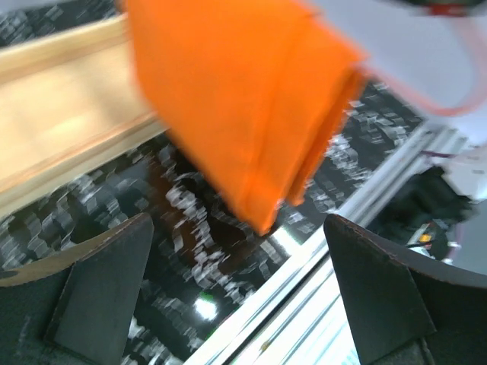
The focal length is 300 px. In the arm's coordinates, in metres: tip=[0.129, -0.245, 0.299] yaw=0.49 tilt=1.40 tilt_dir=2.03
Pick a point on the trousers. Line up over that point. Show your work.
Trousers: at (236, 98)
Going straight down, the gripper lands at: (197, 306)
Gap right in the picture: about 0.005 m
Gap up in the picture: about 0.143 m
Picture right, in the arm's axes = (cos(yaw), sin(yaw)) = (cos(0.49), sin(0.49)) = (0.882, 0.471)
Picture up, in the arm's axes = (-sin(yaw), cos(yaw)) = (-0.471, 0.882)
Move = gap right * picture right + gap up * picture up = 0.005 * (0.882, 0.471) + 0.143 * (-0.471, 0.882) = (-0.063, 0.128) m
Target = tip + move = (0.129, -0.245) + (-0.063, 0.128) = (0.066, -0.117) m
Length of the move = sqrt((-0.063)^2 + 0.128^2) = 0.143 m
Lined up already (within 0.02 m)? 0.143 >= 0.02, so no
